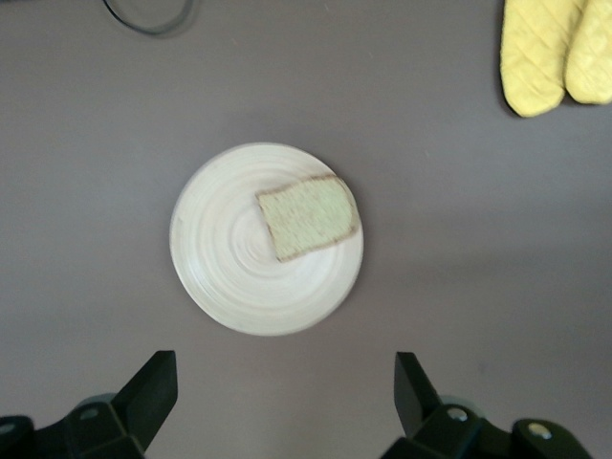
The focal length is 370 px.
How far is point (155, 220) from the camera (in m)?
0.623
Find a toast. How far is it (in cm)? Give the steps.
Pixel: (308, 218)
Endpoints: (268, 229), (354, 200)
Size in the image = sqrt((354 - 268)^2 + (229 - 200)^2) = 91 px
Actual size ≈ 14.1 cm
Depth = focal length * actual size / size in the image = 370 * 14.1 / 91 = 57.3 cm
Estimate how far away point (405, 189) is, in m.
0.611
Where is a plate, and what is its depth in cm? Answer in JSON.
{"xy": [221, 263], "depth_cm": 61.6}
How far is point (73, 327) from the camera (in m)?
0.641
